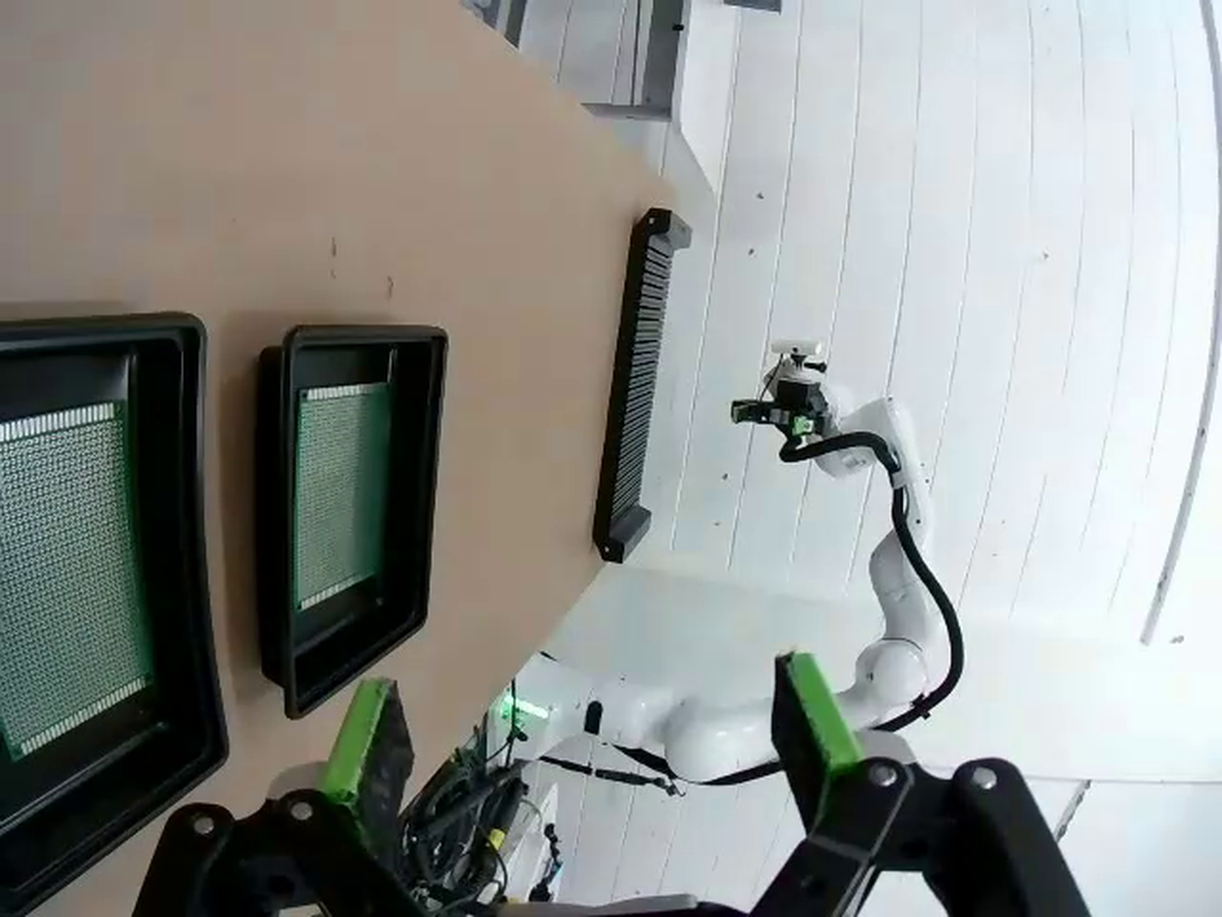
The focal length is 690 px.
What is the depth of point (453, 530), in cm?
51.7
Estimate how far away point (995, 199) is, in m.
1.756
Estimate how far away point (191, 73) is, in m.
0.196
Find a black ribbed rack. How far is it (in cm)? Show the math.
Location: (621, 520)
Edge pixels: (614, 561), (664, 211)
Size in the image = √((664 - 614)² + (561 - 211)²) = 354 px
Physical size ≈ 47.6 cm
Distance = focal length × physical size / size in the image = 690 × 47.6 / 354 = 92.8 cm
